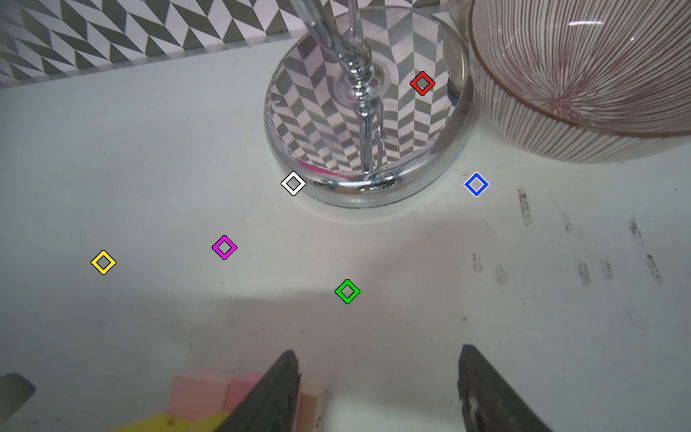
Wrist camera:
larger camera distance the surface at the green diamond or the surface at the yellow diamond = surface at the yellow diamond
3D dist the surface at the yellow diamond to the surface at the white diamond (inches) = 6
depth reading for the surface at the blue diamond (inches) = 6
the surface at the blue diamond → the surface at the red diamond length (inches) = 3
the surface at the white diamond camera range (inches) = 7
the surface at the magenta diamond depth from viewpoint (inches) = 7
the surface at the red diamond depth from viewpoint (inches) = 6
